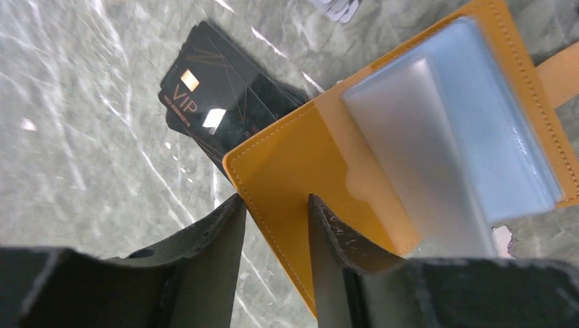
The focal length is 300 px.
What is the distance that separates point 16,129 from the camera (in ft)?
0.824

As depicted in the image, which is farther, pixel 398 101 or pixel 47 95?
pixel 47 95

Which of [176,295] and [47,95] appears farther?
[47,95]

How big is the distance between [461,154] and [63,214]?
31.8 cm

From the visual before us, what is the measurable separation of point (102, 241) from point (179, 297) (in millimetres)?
255

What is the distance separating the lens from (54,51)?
0.707 feet

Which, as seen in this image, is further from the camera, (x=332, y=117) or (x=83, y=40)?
(x=83, y=40)

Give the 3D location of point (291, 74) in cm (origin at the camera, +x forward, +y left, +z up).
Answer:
(17.3, -0.1, 5.4)

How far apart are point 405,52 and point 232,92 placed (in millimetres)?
99

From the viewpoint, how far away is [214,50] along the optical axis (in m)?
0.175

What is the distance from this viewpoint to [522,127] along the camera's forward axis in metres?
0.124

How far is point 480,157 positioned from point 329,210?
7.4 cm

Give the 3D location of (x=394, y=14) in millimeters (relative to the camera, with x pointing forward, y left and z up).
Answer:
(149, -54, 77)

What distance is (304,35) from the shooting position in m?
0.164

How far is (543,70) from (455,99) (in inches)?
1.97

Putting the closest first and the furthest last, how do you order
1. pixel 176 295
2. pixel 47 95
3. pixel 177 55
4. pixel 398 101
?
pixel 176 295 < pixel 398 101 < pixel 177 55 < pixel 47 95

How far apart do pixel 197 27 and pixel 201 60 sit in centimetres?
1.9

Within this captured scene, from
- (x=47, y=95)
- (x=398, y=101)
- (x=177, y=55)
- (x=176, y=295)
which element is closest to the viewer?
(x=176, y=295)

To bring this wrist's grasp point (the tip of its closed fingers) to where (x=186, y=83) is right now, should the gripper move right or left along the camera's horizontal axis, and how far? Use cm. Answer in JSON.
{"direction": "left", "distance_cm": 5.8}

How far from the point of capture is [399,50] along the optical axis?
0.136 metres

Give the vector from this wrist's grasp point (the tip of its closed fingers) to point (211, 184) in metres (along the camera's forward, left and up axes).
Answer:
(0.062, 0.049, 0.004)

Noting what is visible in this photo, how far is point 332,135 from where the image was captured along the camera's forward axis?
14.4 cm

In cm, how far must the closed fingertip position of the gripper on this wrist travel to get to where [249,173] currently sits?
2.5

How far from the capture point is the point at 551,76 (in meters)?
0.134

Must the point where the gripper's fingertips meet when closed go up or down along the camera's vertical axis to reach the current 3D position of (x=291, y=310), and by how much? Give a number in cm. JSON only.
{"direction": "down", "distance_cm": 9.4}

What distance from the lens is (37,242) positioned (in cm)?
29.1

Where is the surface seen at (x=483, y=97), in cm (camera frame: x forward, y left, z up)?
(12.2, -8.2, 2.9)
